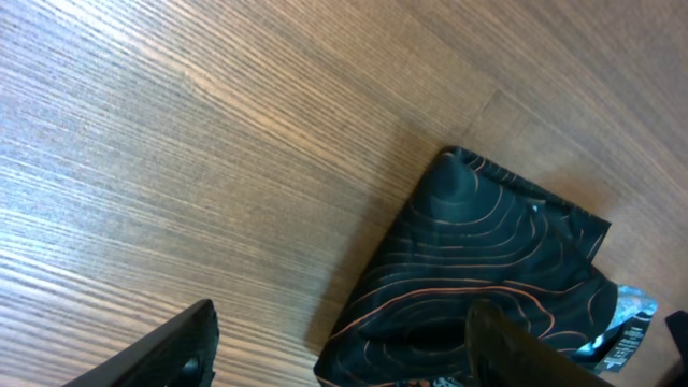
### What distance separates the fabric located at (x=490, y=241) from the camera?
about 260 millimeters

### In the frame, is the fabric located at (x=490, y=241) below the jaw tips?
no

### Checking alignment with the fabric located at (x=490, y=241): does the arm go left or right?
right

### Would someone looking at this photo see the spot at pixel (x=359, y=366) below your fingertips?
yes

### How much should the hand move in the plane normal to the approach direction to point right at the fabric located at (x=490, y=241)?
right by 110 millimeters, down by 74 millimeters

